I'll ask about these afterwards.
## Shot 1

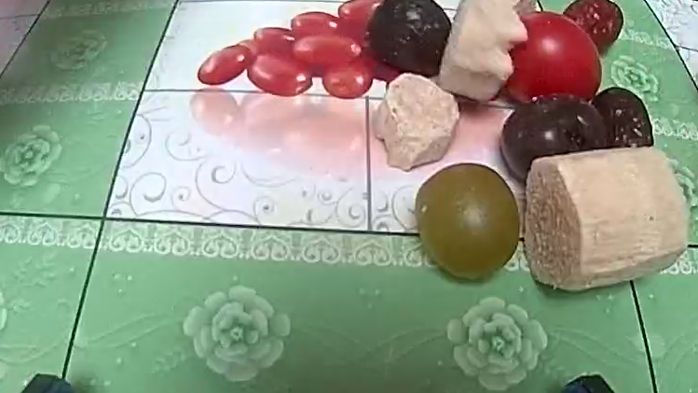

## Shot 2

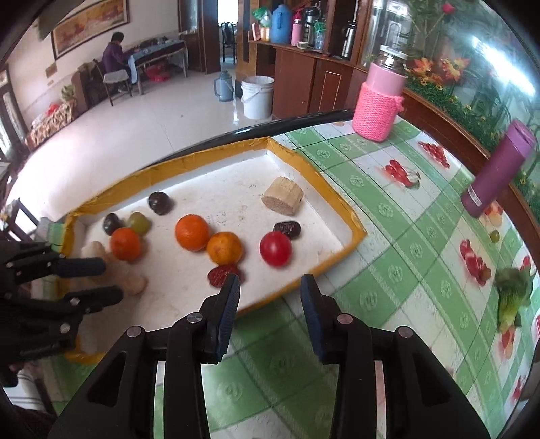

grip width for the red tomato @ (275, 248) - 2.9 centimeters
